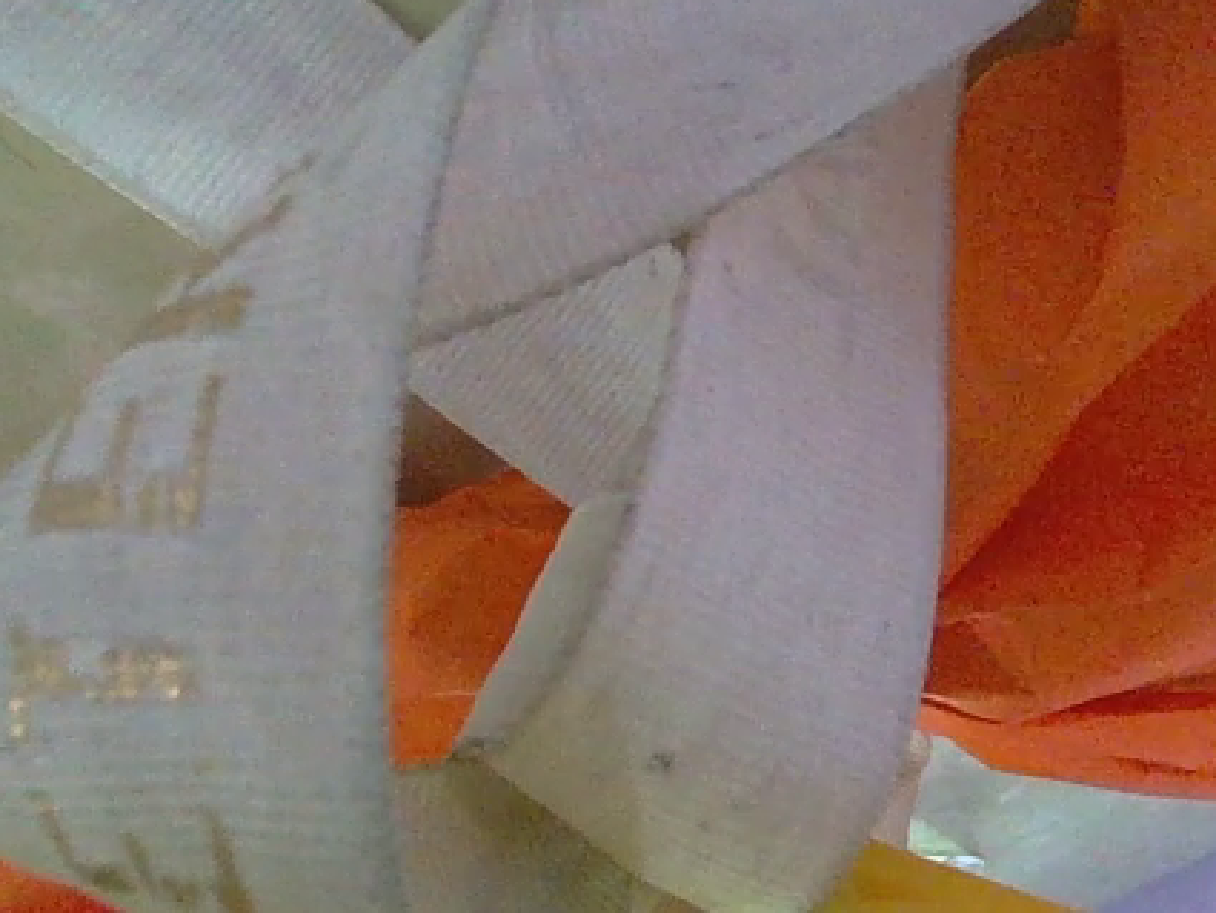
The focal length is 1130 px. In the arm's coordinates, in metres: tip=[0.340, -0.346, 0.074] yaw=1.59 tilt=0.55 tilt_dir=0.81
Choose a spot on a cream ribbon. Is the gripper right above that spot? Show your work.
Cream ribbon: pixel (722, 519)
Going straight down, the gripper lands at: (483, 427)
Offset right in the picture ≈ 0.006 m
Offset up in the picture ≈ 0.037 m (measured in the arm's xy plane; from this camera angle, the point appears below the landing spot)
Picture right, in the arm's axes = (cos(yaw), sin(yaw)) = (cos(1.59), sin(1.59)) = (-0.019, 1.000)
Picture up, in the arm's axes = (-sin(yaw), cos(yaw)) = (-1.000, -0.019)
Move = offset right * picture right + offset up * picture up = 0.006 * (-0.019, 1.000) + 0.037 * (-1.000, -0.019) = (-0.037, 0.005) m
New position = tip + move = (0.340, -0.346) + (-0.037, 0.005) = (0.303, -0.341) m
Distance to move = sqrt((-0.037)^2 + 0.005^2) = 0.037 m
Lined up (within 0.02 m)? 0.037 >= 0.02, so no
